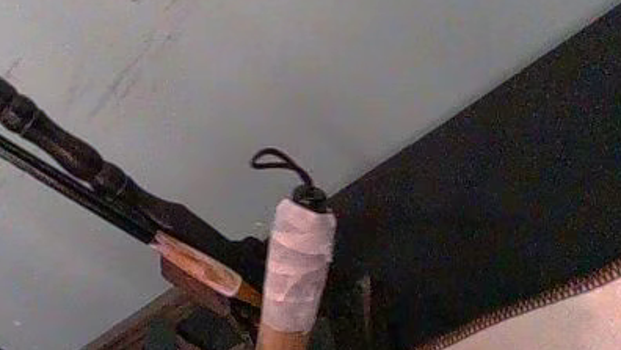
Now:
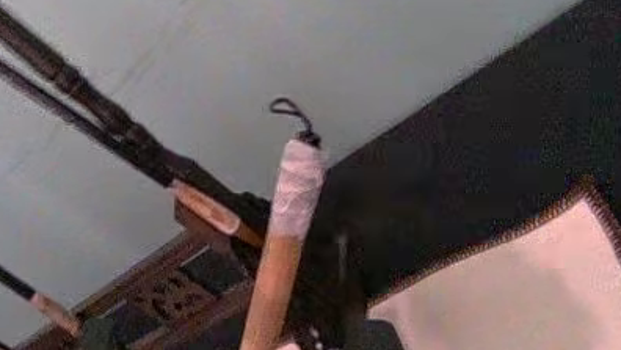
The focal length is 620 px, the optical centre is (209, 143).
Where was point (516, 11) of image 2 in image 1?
[562, 3]
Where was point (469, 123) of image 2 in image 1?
[511, 138]
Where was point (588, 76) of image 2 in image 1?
out of view
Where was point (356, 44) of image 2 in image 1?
[372, 47]
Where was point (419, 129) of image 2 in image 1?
[449, 144]
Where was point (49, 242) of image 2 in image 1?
[36, 271]
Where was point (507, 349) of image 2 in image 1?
out of view
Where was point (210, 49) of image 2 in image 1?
[203, 58]
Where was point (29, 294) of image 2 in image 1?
out of view
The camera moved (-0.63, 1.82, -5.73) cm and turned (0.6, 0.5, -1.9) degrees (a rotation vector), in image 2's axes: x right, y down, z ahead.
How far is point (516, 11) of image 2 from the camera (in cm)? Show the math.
Same point in image 1: (562, 3)
Lens distortion: small
With the camera's turn undone = (562, 3) rotated by (-0.6, -0.5, 1.9) degrees = (558, 22)
Shift in x = 558 - 516 = 42 px
Pixels from centre = 558 - 209 = 349 px
Depth = (focal length × move right - pixels from centre × move ahead) / shift = (620 × (-0.63) - 349 × (-5.73)) / 42 = (-390.6 - (-1999.77)) / 42 = 1609.17 / 42 = 38.3 cm
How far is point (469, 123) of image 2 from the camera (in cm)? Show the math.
Same point in image 1: (511, 138)
Lens distortion: small
With the camera's turn undone = (511, 138) rotated by (-0.6, -0.5, 1.9) degrees = (504, 154)
Shift in x = 504 - 469 = 35 px
Pixels from centre = 504 - 209 = 295 px
Depth = (focal length × move right - pixels from centre × move ahead) / shift = (620 × (-0.63) - 295 × (-5.73)) / 35 = (-390.6 - (-1690.35)) / 35 = 1299.75 / 35 = 37.1 cm
